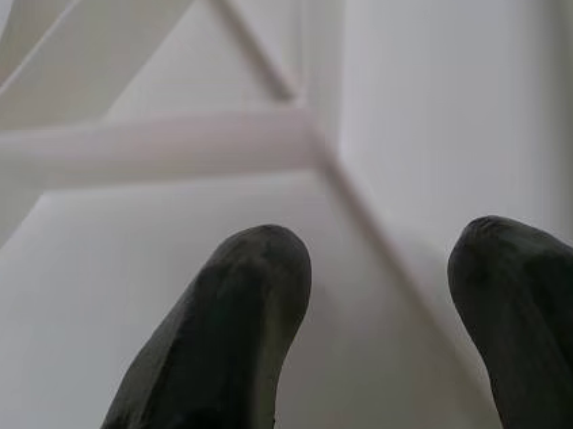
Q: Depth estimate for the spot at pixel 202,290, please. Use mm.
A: The camera is 76 mm from the spot at pixel 202,290.
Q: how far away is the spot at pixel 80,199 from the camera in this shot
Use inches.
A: I'd estimate 6.3 in.
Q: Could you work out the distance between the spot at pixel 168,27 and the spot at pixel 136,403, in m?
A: Roughly 0.139 m in a straight line.
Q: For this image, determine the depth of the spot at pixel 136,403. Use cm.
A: About 6.3 cm.
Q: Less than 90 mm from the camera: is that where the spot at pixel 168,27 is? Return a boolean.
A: false
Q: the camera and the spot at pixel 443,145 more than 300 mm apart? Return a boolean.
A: false
